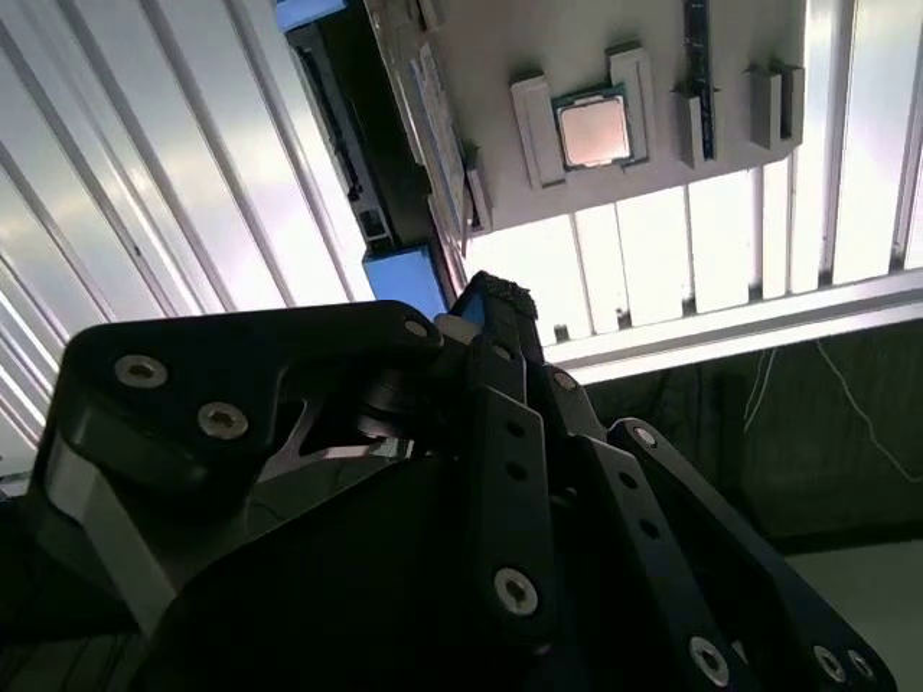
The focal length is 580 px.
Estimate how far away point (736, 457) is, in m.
1.472
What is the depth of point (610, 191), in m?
0.308
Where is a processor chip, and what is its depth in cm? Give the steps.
Location: (592, 121)
Edge pixels: (588, 97), (601, 165)
Size in the image = √((601 - 588)² + (165 - 97)²) = 69 px
Physical size ≈ 3.4 cm
Distance = focal length · physical size / size in the image = 580 · 3.4 / 69 = 28.6 cm
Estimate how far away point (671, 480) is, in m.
0.107
